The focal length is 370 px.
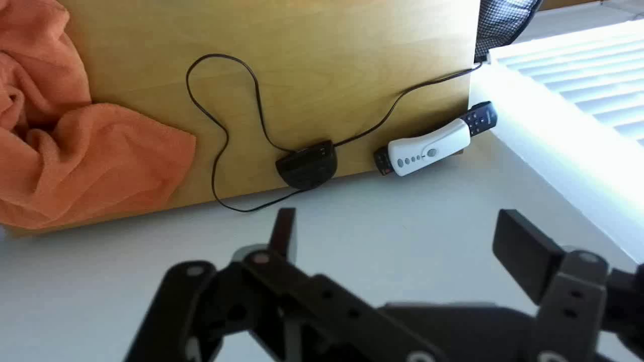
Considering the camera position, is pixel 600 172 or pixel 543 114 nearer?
pixel 600 172

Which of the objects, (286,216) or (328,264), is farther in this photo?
(328,264)

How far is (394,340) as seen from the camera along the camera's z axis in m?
0.073

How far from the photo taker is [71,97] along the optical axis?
50.1 cm

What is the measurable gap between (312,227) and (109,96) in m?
0.359

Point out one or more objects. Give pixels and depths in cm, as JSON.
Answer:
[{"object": "orange towel", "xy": [115, 155], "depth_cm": 53.2}, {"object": "white remote", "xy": [428, 151], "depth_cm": 60.9}]

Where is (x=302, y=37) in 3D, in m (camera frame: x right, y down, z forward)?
(-0.031, -0.204, 0.520)

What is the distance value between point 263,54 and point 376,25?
16.6 centimetres

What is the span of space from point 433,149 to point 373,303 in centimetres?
27.0

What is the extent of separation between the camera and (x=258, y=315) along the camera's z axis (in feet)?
0.382

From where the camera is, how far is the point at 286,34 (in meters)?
0.515

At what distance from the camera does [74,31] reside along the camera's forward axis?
47.4 centimetres

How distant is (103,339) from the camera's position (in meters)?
0.517

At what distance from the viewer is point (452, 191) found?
2.094ft

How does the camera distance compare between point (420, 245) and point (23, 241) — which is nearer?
point (420, 245)

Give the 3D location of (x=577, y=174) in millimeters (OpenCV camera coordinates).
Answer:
(410, -13, 600)

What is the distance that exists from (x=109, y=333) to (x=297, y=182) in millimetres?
354

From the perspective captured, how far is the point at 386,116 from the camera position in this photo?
2.016 ft
